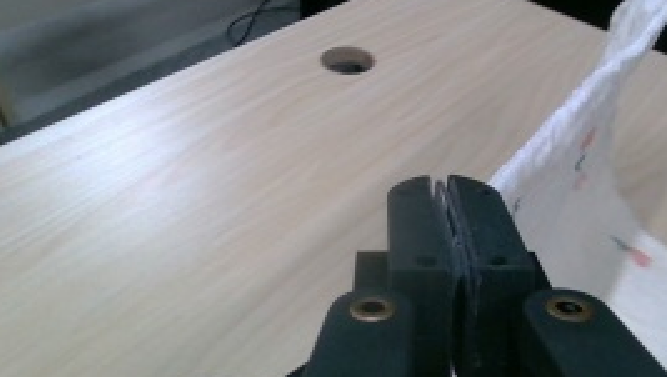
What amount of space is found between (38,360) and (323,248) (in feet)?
0.519

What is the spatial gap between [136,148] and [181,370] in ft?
0.603

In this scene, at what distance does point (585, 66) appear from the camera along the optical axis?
0.500m

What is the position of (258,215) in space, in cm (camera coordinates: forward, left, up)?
(35.7, 4.7, -1.8)

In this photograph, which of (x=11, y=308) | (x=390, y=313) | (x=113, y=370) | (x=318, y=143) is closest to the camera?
(x=390, y=313)

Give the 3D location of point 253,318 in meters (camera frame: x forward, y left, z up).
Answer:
(0.302, 0.043, -0.071)

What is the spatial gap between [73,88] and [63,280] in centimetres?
143.7

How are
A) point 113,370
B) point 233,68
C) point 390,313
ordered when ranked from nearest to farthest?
point 390,313 → point 113,370 → point 233,68

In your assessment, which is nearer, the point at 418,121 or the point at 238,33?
the point at 418,121

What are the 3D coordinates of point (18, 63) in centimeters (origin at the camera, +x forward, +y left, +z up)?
(166.7, 90.9, 36.4)

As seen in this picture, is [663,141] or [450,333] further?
[663,141]

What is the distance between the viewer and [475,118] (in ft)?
1.431

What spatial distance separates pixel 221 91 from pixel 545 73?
29.3cm

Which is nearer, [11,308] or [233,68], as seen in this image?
[11,308]

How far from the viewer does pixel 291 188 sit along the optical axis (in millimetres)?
375

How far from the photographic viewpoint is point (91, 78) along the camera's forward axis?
1633 millimetres

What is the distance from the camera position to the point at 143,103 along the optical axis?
44.3cm

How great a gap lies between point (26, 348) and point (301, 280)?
14.2cm

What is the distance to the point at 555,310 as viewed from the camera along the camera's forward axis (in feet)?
0.226

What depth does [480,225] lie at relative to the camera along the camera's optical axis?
88mm

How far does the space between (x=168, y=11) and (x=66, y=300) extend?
1.814m

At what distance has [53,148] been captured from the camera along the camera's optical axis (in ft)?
1.320

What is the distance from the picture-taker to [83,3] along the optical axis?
4.720 feet
